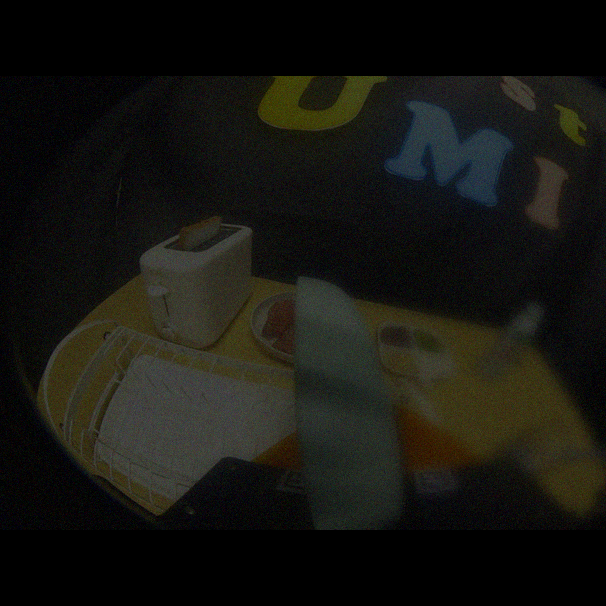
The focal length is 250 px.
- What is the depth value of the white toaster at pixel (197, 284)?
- 32.8 cm
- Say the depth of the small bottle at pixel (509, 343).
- 32.8 cm
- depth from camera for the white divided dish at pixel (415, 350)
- 43.5 cm
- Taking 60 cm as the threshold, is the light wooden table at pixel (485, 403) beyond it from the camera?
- no
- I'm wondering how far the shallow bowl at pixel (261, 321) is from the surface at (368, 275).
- 38.6 cm
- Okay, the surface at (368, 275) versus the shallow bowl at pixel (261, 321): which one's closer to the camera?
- the shallow bowl at pixel (261, 321)
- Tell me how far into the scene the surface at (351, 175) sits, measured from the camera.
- 56.5 cm
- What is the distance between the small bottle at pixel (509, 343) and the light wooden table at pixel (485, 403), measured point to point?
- 14.4 cm
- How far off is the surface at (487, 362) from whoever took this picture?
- 37.5 cm
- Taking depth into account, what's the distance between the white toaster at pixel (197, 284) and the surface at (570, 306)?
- 116.3 cm
